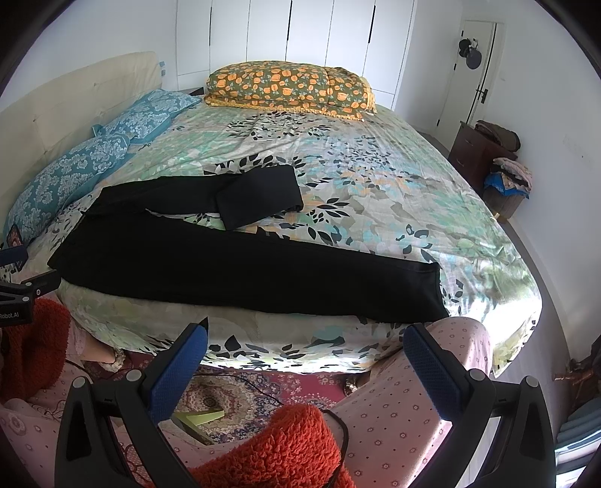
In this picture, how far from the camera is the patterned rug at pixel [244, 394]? about 0.616 metres
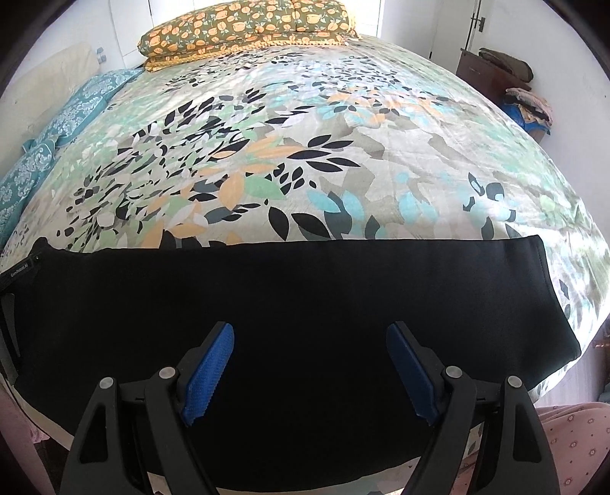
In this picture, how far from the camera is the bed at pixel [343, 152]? about 0.246 metres
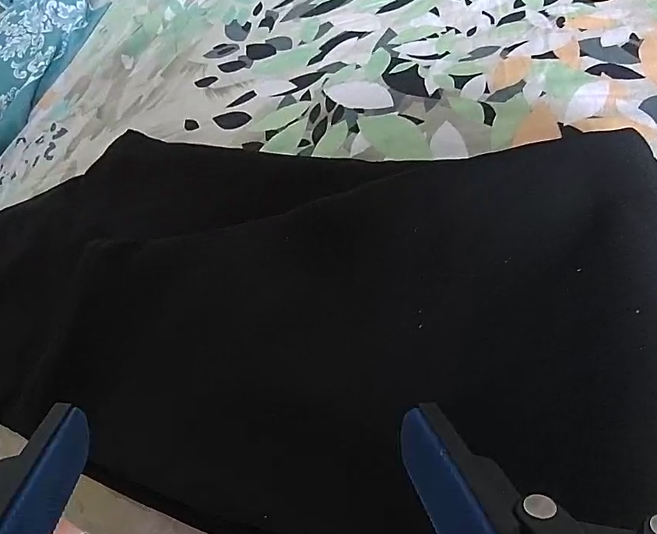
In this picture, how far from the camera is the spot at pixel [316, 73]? about 0.319 metres
